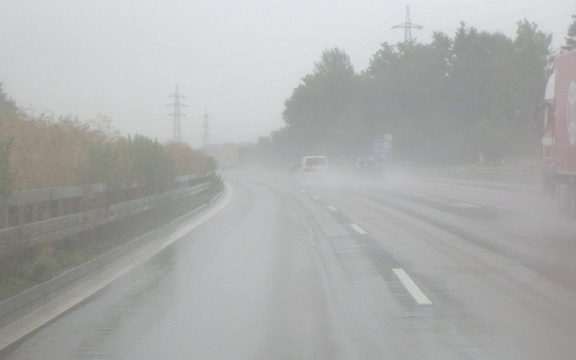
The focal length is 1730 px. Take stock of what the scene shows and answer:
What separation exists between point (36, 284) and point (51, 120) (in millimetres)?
8897

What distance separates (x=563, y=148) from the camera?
28.8 meters

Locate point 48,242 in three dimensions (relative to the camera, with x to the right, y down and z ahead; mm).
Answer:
(-3057, 794, 22118)

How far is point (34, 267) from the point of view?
66.1ft

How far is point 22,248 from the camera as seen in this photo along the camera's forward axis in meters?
19.8

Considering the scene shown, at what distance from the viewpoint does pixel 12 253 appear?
19.5 meters

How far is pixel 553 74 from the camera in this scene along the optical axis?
2866 centimetres

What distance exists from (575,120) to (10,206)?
39.0ft

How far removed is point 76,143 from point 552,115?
321 inches

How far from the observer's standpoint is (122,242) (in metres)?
28.8

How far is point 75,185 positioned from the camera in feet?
93.8

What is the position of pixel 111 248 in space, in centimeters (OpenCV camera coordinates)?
(-280, 108, 2739)

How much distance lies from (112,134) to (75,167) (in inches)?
337

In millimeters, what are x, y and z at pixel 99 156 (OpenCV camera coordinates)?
(-3518, -436, 32273)

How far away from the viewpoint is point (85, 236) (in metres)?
22.3

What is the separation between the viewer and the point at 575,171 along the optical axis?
28777mm

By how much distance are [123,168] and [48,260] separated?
1497cm
